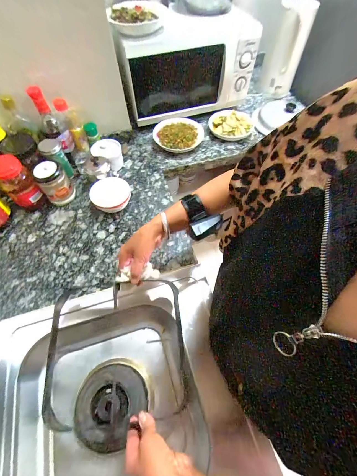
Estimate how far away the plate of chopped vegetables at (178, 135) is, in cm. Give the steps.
Endpoints: (152, 135), (204, 135)
True size ≈ 20.6 cm
Size in the image = 204 − 152 = 52 px
Focal length ≈ 220 px
Distance from the camera = focal length × true size ÷ size in the image = 220 × 20.6 ÷ 52 = 87.2 cm
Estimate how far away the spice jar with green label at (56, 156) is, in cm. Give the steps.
Endpoints: (39, 141), (74, 176)
True size ≈ 15.9 cm
Size in the image = √((74 − 39)² + (176 − 141)²) = 49 px
Distance from the camera = focal length × true size ÷ size in the image = 220 × 15.9 ÷ 49 = 71.4 cm
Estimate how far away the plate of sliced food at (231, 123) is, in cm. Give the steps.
Endpoints: (208, 125), (254, 125)
True size ≈ 19.2 cm
Size in the image = 254 − 208 = 46 px
Distance from the camera = focal length × true size ÷ size in the image = 220 × 19.2 ÷ 46 = 91.8 cm
